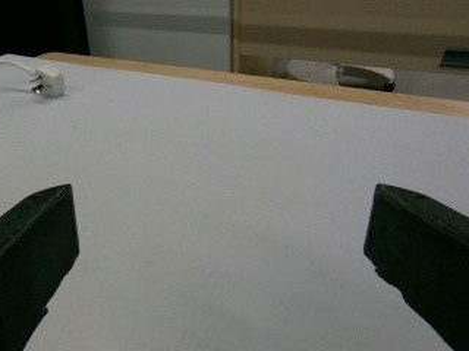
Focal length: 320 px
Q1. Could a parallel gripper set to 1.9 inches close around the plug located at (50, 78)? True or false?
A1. True.

